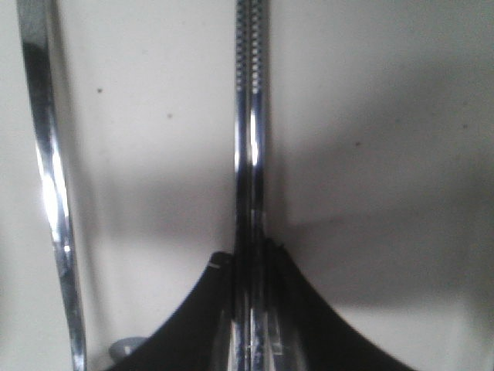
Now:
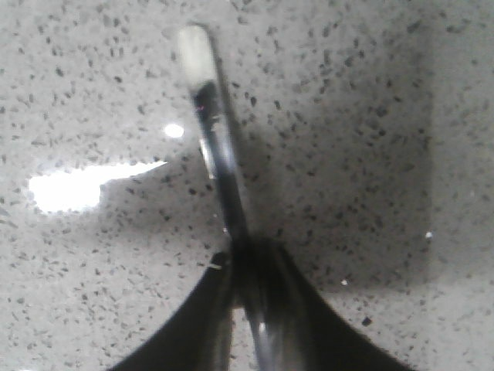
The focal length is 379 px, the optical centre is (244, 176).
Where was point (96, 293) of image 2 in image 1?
out of view
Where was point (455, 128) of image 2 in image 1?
out of view
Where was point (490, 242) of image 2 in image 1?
out of view
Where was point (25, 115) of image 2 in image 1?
out of view
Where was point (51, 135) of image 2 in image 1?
out of view
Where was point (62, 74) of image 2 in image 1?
out of view
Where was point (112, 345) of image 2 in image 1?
out of view
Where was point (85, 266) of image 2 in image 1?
out of view
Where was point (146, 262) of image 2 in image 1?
out of view
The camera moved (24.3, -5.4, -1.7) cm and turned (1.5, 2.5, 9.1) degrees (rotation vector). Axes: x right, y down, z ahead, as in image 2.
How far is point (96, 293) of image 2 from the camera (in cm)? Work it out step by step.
Match in image 1: out of view, so can't triangulate
Estimated depth ≈ 12.7 cm
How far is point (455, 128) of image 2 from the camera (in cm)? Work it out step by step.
Match in image 1: out of view, so can't triangulate
Estimated depth ≈ 11.0 cm
